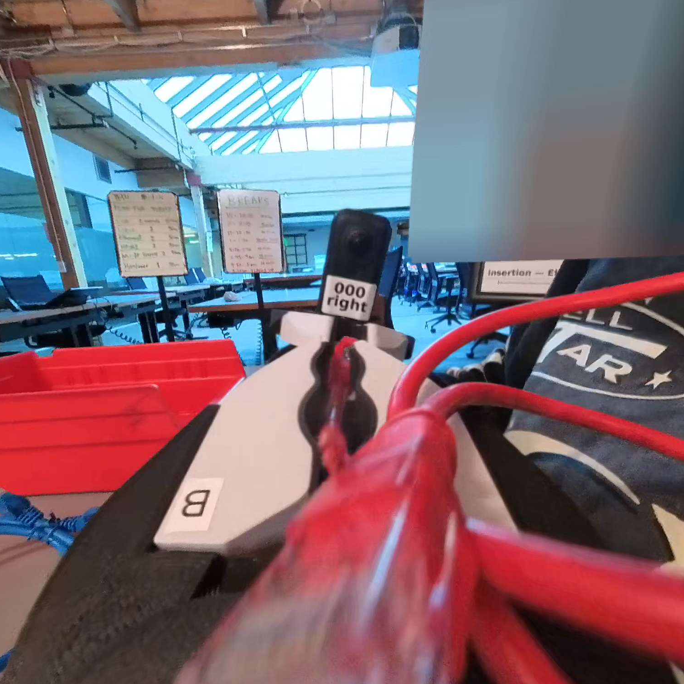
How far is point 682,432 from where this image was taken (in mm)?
144

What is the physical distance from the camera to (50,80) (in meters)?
3.952

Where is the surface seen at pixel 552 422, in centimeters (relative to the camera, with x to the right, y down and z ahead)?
(11.7, 4.6, 20.0)

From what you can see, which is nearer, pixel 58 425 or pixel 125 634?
pixel 125 634

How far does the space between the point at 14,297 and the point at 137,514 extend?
172.38 inches

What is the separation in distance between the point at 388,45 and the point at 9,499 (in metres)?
3.969

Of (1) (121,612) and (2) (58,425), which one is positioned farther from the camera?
(2) (58,425)

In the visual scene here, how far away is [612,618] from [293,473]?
0.054m

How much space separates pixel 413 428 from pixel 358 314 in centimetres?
22.7

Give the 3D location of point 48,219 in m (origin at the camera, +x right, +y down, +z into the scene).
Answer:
(-3.136, -1.278, 4.047)

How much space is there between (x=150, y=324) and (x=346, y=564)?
468.0 centimetres

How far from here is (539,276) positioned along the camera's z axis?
26.05 inches

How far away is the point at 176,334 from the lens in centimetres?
488.5

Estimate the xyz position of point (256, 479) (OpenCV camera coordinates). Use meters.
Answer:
(-0.018, 0.028, 0.073)

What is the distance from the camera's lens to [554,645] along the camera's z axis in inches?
1.79

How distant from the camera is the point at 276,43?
3.857m

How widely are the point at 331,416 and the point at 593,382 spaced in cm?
16.4

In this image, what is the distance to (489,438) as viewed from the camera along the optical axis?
0.083 m

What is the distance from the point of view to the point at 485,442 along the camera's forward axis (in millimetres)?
82

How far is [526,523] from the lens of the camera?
0.209 ft
